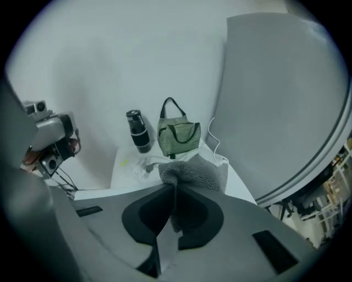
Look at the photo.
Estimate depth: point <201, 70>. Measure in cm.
45.5 cm.
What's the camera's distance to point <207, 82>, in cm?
51.6 cm.
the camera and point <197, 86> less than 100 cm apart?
Yes.
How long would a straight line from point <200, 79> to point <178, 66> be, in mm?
180 mm.
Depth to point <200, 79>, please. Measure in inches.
19.4 in.
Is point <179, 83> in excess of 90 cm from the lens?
No.
